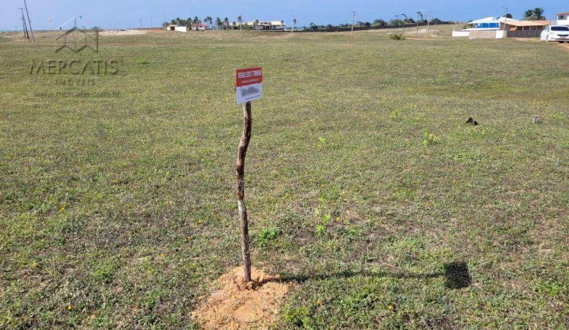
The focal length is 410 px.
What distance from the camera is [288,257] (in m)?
4.55

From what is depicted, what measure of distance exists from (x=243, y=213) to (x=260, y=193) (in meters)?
2.43

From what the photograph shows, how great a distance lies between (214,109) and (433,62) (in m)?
16.2

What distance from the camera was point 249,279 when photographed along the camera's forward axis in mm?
3979

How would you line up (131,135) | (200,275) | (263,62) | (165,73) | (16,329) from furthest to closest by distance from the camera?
(263,62) → (165,73) → (131,135) → (200,275) → (16,329)

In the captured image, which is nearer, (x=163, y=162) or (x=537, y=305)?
(x=537, y=305)

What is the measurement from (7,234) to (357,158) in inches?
220

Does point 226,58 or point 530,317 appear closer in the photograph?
point 530,317

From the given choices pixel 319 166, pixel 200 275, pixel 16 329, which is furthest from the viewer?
pixel 319 166

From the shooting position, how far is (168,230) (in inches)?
201

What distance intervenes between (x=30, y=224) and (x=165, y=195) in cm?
174

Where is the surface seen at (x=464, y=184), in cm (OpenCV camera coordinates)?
(286, 30, 646)

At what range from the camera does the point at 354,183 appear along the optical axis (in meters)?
6.50

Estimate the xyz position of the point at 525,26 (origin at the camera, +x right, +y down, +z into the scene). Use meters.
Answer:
(36.48, -20.91, 61.59)

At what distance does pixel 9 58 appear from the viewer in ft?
76.5

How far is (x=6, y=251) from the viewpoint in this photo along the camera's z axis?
462 centimetres

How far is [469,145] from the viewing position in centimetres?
846

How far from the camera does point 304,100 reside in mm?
13961

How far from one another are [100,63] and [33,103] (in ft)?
32.2

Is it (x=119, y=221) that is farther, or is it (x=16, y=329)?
(x=119, y=221)

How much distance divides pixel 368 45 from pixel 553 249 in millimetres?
30770

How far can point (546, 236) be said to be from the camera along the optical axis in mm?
4922

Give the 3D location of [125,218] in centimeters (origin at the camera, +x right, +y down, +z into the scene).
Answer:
(-211, 71, 540)
